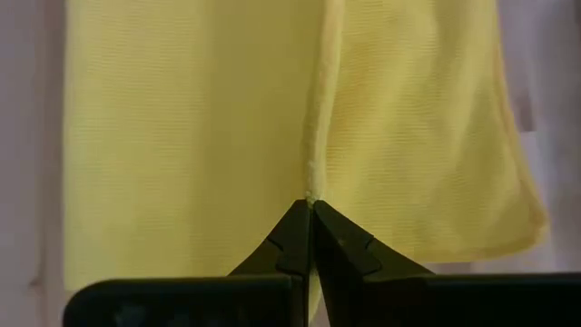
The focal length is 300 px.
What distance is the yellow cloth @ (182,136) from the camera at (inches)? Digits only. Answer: 6.0
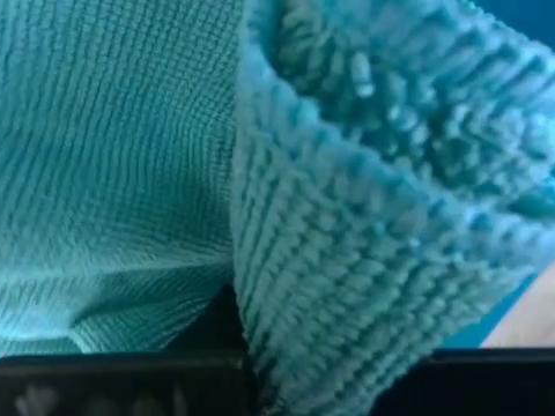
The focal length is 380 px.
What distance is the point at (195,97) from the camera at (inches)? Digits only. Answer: 4.7
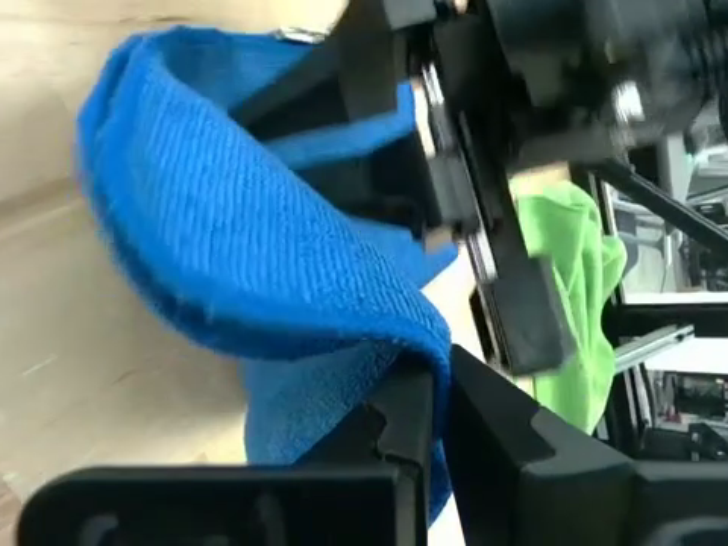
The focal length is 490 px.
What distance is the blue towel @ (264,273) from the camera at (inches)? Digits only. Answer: 3.8
